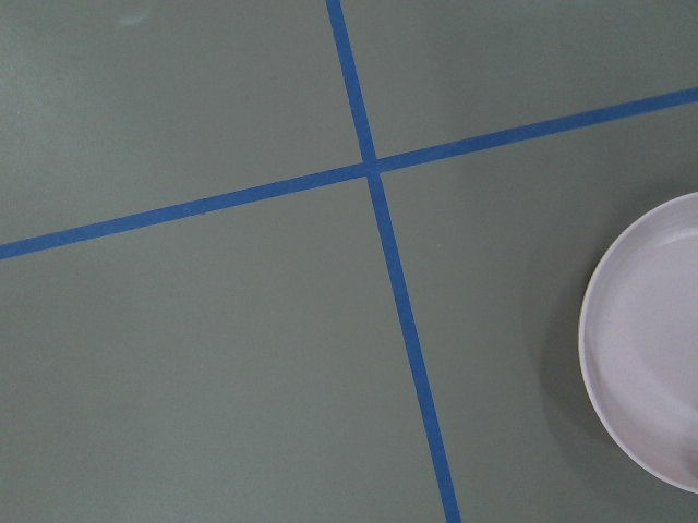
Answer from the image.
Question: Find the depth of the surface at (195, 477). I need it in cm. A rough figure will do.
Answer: About 35 centimeters from the camera.

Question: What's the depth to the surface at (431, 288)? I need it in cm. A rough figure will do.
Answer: Its depth is about 35 centimeters.

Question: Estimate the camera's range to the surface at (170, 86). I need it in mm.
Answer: I'd estimate 358 millimeters.

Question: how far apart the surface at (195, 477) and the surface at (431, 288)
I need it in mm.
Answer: Somewhere around 210 millimeters.

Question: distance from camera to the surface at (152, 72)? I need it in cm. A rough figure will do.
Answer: Maybe 36 centimeters.

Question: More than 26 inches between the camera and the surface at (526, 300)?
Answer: no

